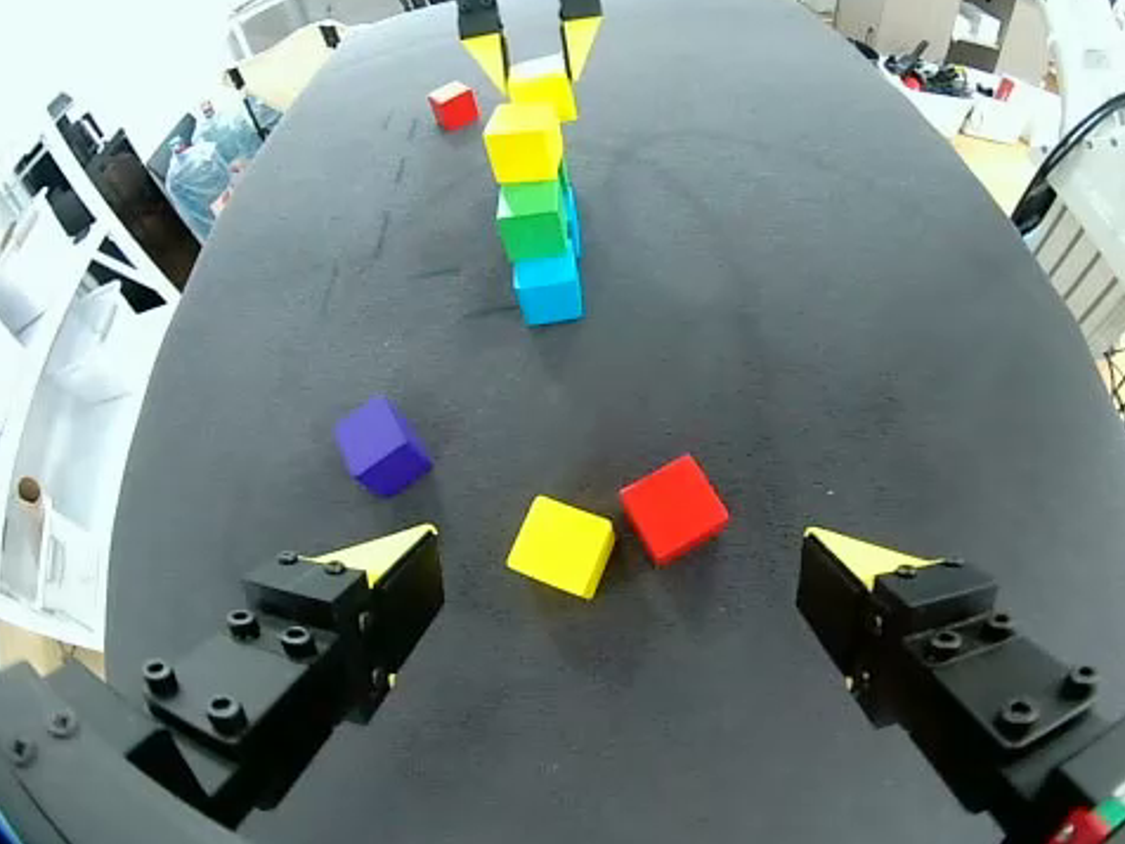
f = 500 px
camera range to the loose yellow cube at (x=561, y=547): 17 cm.
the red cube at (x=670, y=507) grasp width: 3 cm.
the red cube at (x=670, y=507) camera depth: 18 cm.
